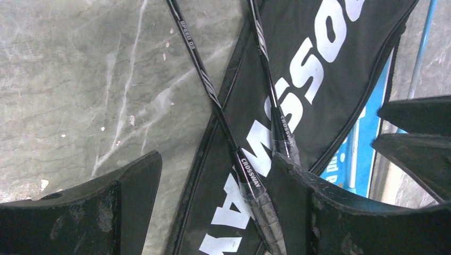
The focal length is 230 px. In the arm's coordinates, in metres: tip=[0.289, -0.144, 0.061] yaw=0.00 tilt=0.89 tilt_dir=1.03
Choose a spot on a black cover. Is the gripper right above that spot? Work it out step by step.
Black cover: pixel (322, 111)
Spot straight below the gripper: (185, 141)
Offset right in the image ≈ 0.144 m
Offset up in the image ≈ 0.022 m
Image right, in the arm's axes = (cos(yaw), sin(yaw)) = (cos(0.00), sin(0.00)) = (1.000, 0.000)
Image up, in the arm's axes = (-sin(yaw), cos(yaw)) = (0.000, 1.000)
Move = offset right × image right + offset up × image up = 0.144 × (1.000, 0.000) + 0.022 × (0.000, 1.000) = (0.144, 0.022) m
New position = tip + move = (0.289, -0.144) + (0.144, 0.022) = (0.433, -0.122) m
Distance to move = √(0.144² + 0.022²) = 0.146 m
Lined up (within 0.02 m)? 0.146 ≥ 0.02, so no
